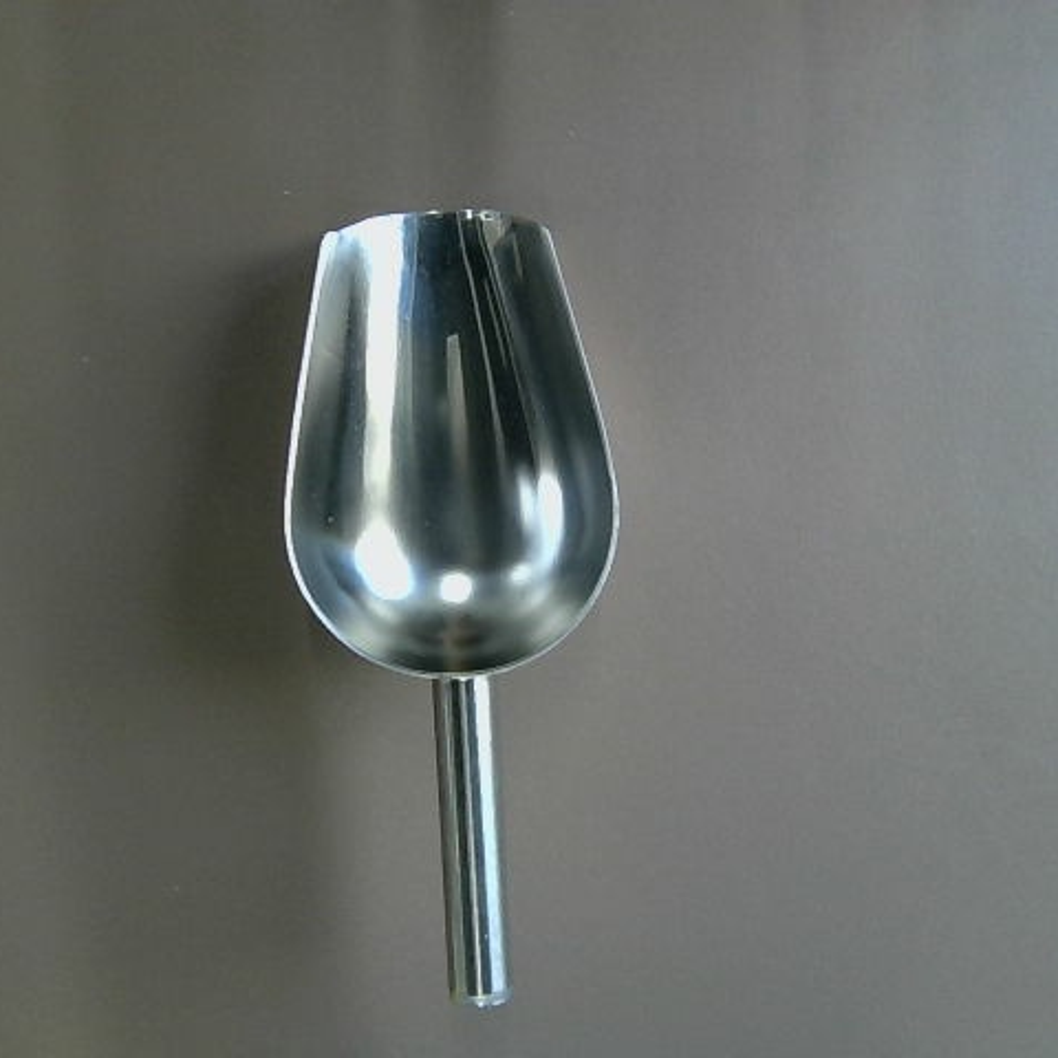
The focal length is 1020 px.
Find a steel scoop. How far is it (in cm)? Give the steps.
Position in the image: (441, 287)
Edges: (311, 607), (589, 607)
Apparent size = 589 - 311 = 278 px
Physical size ~ 7.8 cm
Depth = focal length * physical size / apparent size = 1020 * 7.8 / 278 = 28.6 cm
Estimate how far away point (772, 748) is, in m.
0.34
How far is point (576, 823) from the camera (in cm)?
34.3
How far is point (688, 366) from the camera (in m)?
0.33
